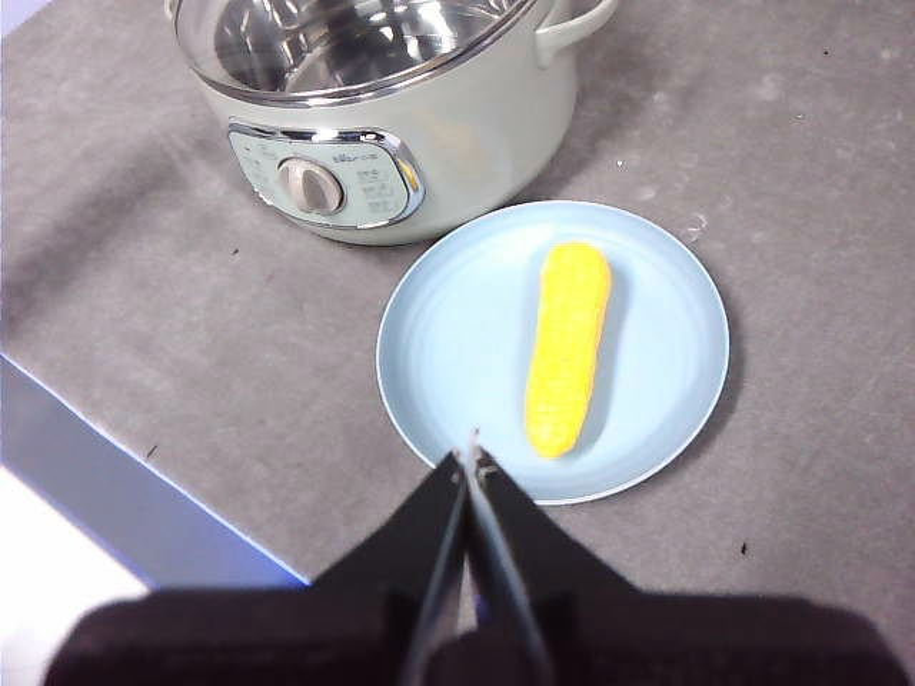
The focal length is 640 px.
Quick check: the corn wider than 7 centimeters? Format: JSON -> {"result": false}
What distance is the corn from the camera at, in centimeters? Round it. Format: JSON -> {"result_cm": 37}
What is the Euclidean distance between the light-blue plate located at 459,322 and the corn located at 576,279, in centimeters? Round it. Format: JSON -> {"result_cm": 8}
